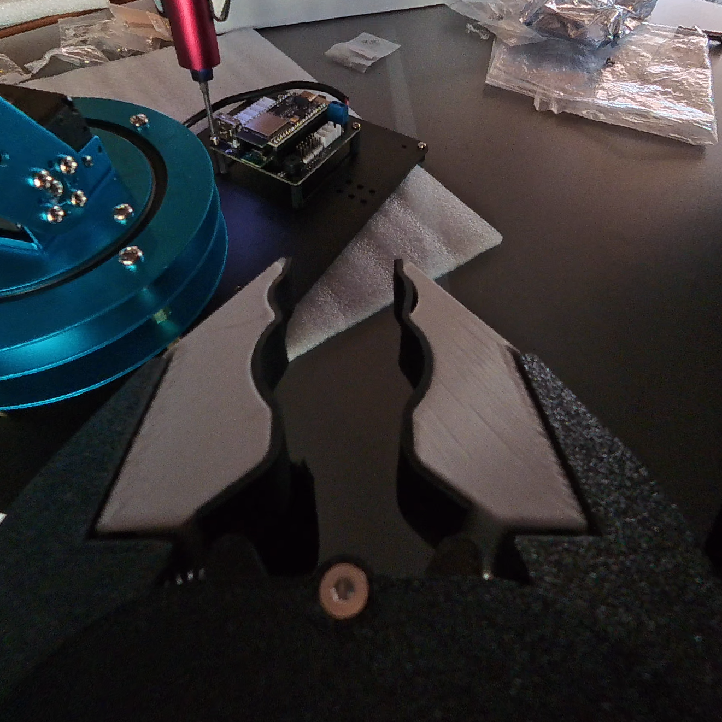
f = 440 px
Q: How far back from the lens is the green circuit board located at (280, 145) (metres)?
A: 0.216 metres
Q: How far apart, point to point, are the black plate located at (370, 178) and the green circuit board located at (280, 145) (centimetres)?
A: 6.0 centimetres
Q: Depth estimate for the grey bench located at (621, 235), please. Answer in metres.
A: 0.252 metres
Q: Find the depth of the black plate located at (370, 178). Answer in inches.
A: 9.9 inches
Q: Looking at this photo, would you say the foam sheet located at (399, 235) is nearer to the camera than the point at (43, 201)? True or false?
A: False
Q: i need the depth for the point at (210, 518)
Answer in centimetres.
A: 6.6 centimetres
